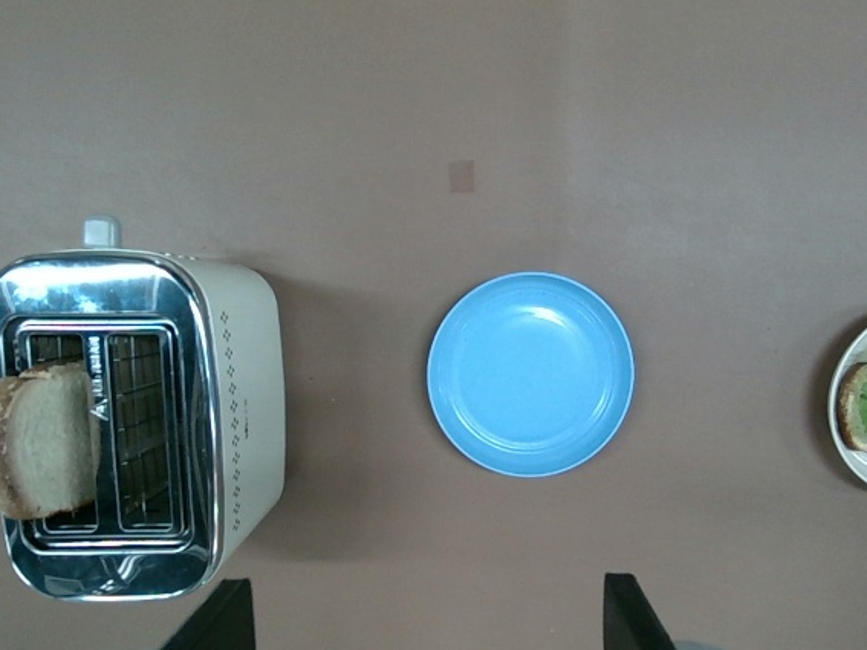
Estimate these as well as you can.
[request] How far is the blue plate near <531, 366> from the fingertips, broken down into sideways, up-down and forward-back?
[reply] Right 2.8 inches, up 1.0 inches and forward 16.7 inches.
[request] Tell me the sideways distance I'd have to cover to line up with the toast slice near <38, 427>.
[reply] Left 10.6 inches.
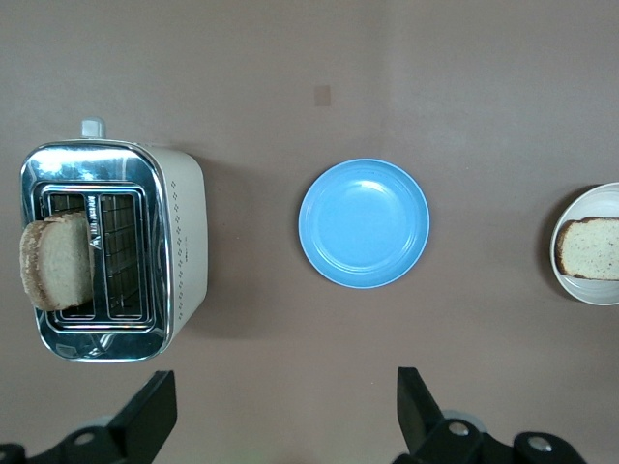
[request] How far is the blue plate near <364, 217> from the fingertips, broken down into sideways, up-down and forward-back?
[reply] Right 3.5 inches, up 2.1 inches and forward 16.6 inches.
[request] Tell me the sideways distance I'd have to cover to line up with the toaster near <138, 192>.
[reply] Left 6.8 inches.
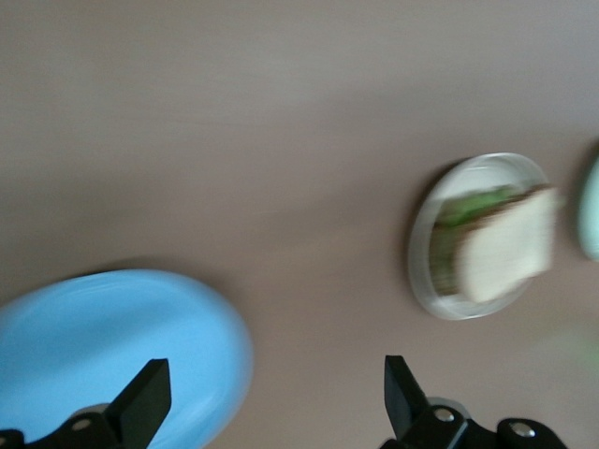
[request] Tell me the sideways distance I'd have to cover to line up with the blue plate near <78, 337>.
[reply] Left 6.7 inches.
